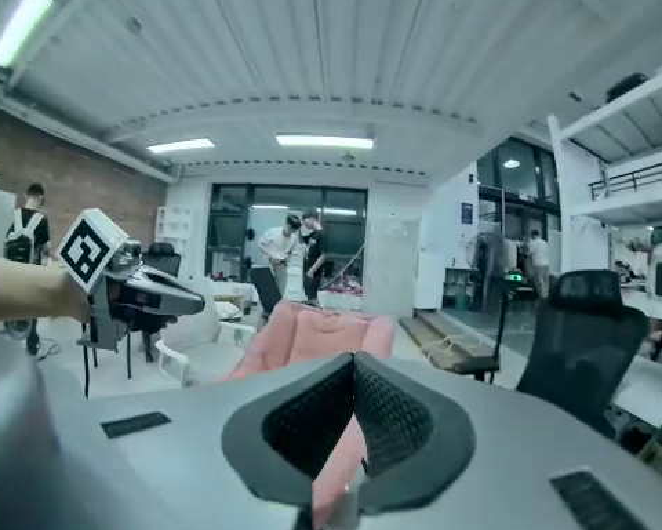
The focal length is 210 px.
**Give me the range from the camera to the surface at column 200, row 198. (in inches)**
156.4 in.

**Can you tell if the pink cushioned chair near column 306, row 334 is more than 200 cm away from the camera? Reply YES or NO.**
NO.

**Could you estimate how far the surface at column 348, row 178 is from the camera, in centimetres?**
381.9 cm.

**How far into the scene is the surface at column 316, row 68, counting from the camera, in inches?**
59.4 in.

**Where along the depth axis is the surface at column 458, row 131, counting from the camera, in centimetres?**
186.4 cm.

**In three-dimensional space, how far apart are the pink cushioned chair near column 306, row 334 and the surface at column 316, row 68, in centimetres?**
223.6 cm.

